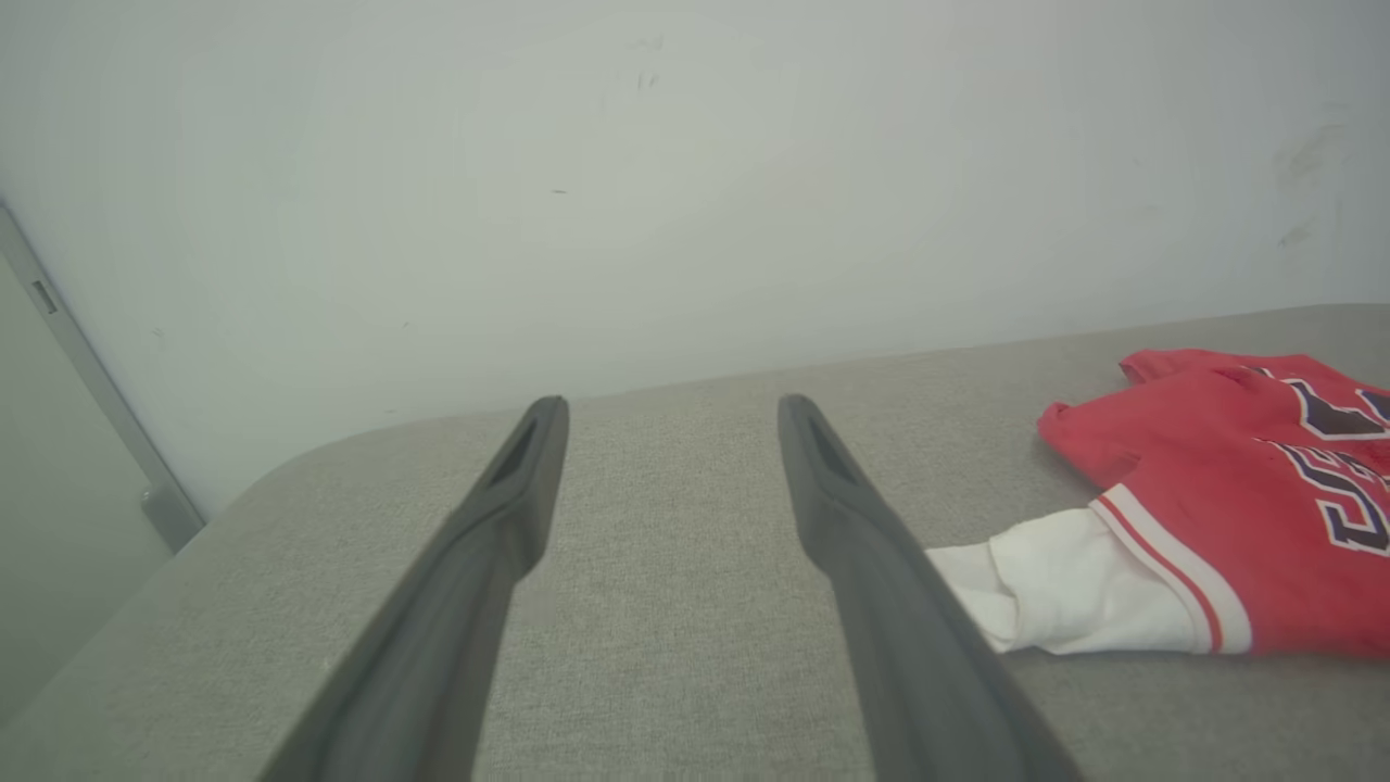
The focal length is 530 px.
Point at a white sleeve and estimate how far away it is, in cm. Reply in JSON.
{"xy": [1054, 588], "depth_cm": 21.1}
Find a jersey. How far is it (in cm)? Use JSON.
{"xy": [1233, 452], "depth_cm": 24.2}
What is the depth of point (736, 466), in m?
0.34
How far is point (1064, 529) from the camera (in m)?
0.23
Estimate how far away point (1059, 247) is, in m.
0.60
